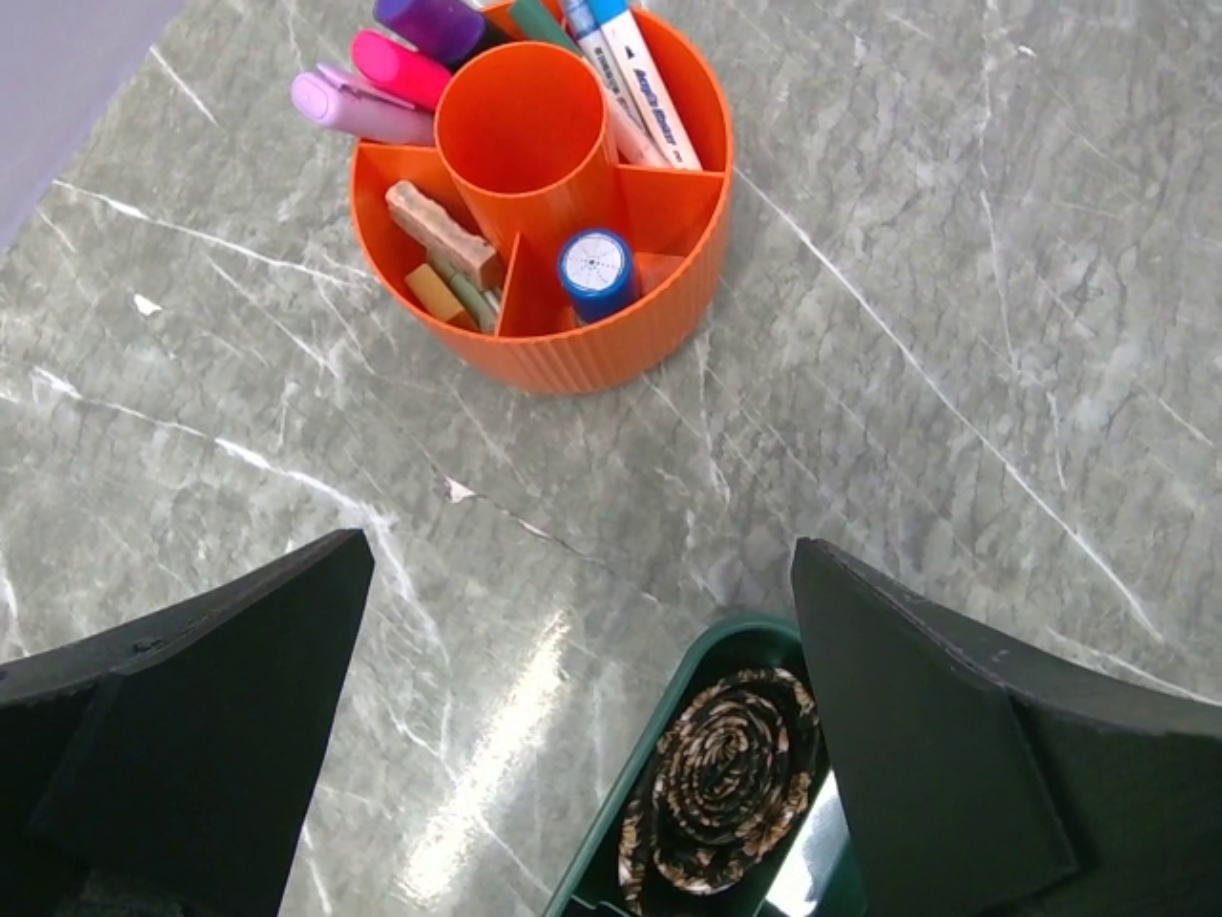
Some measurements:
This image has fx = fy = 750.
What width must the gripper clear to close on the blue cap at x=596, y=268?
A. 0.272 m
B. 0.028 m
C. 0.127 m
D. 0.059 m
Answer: B
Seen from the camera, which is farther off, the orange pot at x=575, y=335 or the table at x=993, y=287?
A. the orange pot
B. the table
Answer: B
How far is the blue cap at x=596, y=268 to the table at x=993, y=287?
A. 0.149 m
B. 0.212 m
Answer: B
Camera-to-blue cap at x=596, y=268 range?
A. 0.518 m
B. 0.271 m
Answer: B
